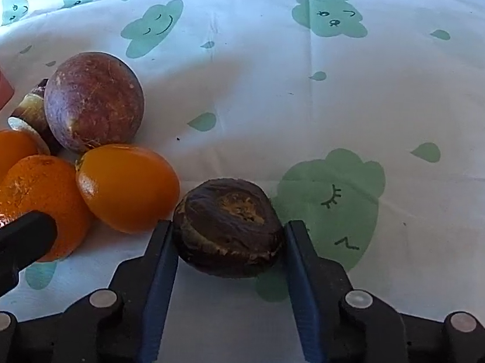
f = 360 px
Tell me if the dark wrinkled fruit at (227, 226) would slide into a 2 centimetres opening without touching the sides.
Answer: no
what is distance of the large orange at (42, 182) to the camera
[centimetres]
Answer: 12.4 centimetres
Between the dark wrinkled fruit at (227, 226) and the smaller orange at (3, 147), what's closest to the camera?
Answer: the dark wrinkled fruit
